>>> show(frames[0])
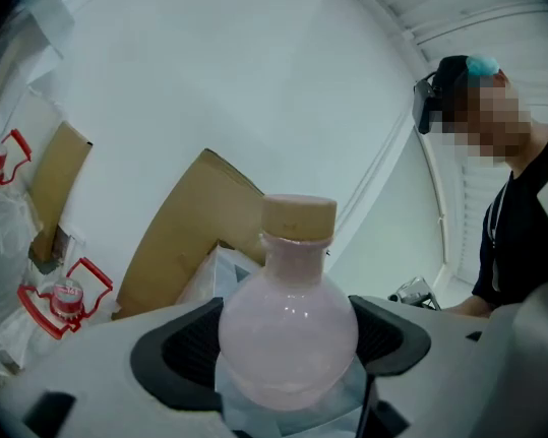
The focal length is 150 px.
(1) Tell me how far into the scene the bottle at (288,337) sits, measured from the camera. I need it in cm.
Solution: It's about 5.8 cm away.
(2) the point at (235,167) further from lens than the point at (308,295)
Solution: yes
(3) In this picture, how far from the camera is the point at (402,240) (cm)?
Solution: Around 121.0 cm.
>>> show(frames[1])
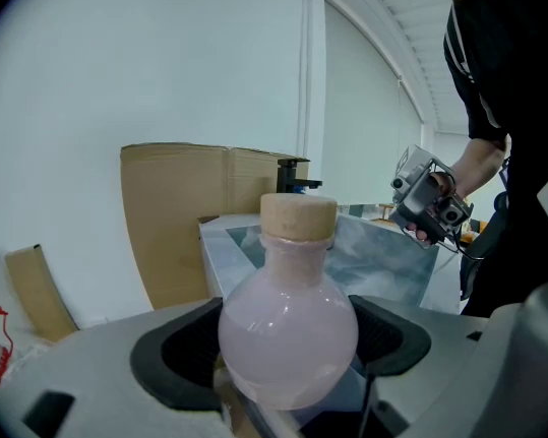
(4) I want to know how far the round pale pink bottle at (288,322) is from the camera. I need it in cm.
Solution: Estimated at 6.3 cm.
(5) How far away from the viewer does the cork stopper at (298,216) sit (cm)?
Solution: 6.3 cm or so.
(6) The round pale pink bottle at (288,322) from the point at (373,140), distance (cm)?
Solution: I'd say 164.2 cm.
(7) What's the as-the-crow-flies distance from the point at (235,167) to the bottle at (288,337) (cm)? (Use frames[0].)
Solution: Around 49.7 cm.
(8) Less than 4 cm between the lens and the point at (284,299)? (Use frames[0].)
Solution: no
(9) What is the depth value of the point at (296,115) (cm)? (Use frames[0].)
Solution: That's 52.4 cm.
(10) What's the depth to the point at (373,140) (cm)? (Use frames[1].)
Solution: Around 117.9 cm.
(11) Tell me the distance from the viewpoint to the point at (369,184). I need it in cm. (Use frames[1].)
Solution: Close to 127.1 cm.
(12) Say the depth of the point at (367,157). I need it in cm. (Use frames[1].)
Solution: Approximately 117.3 cm.
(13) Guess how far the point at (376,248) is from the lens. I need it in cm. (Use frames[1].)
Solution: Around 41.2 cm.
